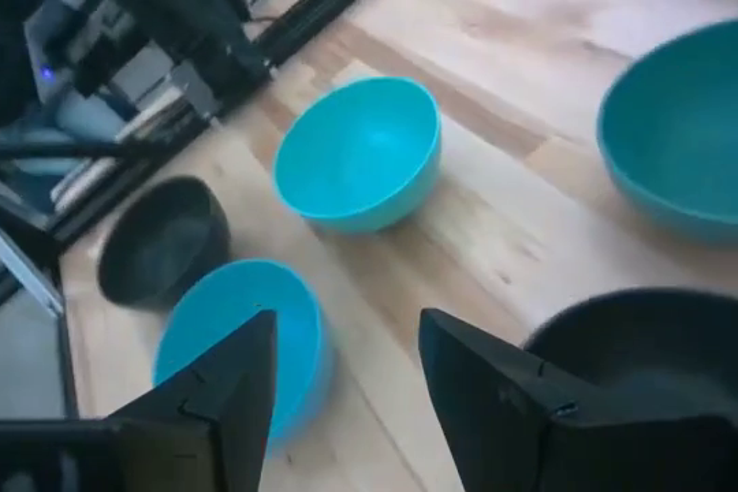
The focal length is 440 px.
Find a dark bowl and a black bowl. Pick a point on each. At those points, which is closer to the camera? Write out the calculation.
Dark bowl: pixel (647, 342), depth ≈ 23.6 cm
Black bowl: pixel (170, 239), depth ≈ 49.2 cm
Compare the depths: 23.6 < 49.2
Closer to the camera: dark bowl
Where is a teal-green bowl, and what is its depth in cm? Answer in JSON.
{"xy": [670, 111], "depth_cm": 29.9}
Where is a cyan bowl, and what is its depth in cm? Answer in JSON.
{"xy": [361, 145], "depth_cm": 44.0}
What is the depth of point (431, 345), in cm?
9.7
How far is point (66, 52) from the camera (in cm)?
29.4
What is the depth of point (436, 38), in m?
0.497
